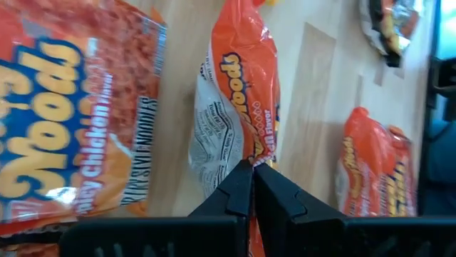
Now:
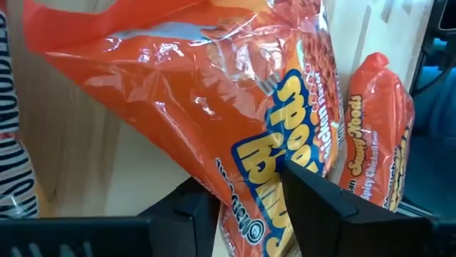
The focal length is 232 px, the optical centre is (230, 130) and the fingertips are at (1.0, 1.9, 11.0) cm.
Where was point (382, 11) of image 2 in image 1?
[375, 79]
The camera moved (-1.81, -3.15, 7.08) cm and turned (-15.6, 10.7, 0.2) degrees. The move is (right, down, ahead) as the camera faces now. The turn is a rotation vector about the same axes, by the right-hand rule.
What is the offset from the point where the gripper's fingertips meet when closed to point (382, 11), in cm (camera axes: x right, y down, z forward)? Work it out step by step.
Same point in image 1: (375, 79)
Lens distortion: small
Corrected for the turn = (375, 79) rotated by (15.6, -10.7, -0.2) degrees = (331, 15)
Parallax in x = 331 - 382 = -51 px
Pixels from centre = 331 - 230 = 101 px
Depth = (focal length * move right - pixels from centre * move ahead) / parallax = (232 * (-1.81) - 101 * 7.08) / (-51) = (-419.92 - 715.08) / (-51) = -1135 / (-51) = 22.3 cm
Right of the camera: about 14.9 cm
Down from the camera: about -11.6 cm
From the fingertips = (right, down, depth) - fingertips = (14.9, -11.6, 22.3) - (1.0, 1.9, 11.0) = (13.9, -13.5, 11.3) cm
Between the fingers? no
